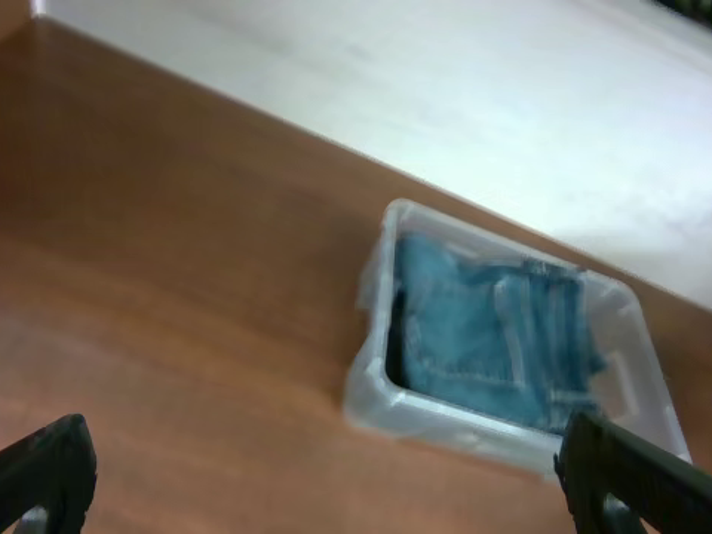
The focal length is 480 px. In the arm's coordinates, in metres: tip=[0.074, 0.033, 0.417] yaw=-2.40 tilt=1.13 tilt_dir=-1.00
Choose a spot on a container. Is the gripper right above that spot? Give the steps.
Container: at (387, 408)
Where the gripper would land: below the picture
Offset right in the picture ≈ 0.182 m
Offset up in the picture ≈ 0.149 m
Picture right, in the arm's axes = (cos(yaw), sin(yaw)) = (cos(-2.40), sin(-2.40)) = (-0.737, -0.675)
Picture up, in the arm's axes = (-sin(yaw), cos(yaw)) = (0.675, -0.737)
Move = offset right · picture right + offset up · picture up = 0.182 · (-0.737, -0.675) + 0.149 · (0.675, -0.737) = (-0.034, -0.233) m
New position = tip + move = (0.074, 0.033) + (-0.034, -0.233) = (0.040, -0.200) m
Distance to move = √((-0.034)² + (-0.233)²) = 0.235 m
Lined up (within 0.02 m)? 0.235 ≥ 0.02, so no
